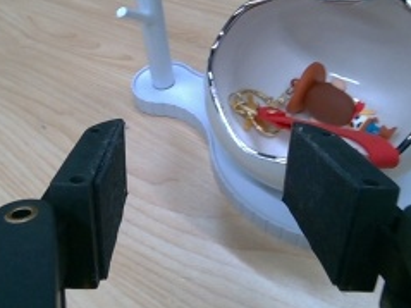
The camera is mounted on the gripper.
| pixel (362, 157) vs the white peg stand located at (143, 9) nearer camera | pixel (362, 157) |
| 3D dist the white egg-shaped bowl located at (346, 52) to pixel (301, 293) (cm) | 16 |
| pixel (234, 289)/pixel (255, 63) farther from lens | pixel (255, 63) |
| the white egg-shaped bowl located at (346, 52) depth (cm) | 26 |
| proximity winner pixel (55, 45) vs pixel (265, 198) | pixel (265, 198) |
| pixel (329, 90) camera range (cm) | 26 |
